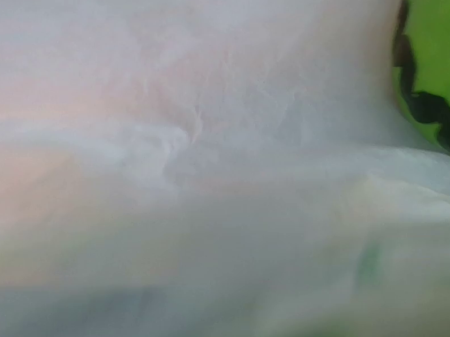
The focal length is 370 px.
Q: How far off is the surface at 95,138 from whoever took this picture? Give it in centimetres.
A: about 19.3 centimetres
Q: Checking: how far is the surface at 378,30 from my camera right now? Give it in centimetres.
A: about 15.0 centimetres
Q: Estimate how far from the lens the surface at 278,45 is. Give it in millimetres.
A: about 161 millimetres
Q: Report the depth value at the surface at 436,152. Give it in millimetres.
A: about 156 millimetres
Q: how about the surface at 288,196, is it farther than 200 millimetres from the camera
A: no
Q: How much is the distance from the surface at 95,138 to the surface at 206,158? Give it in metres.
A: about 0.058 metres
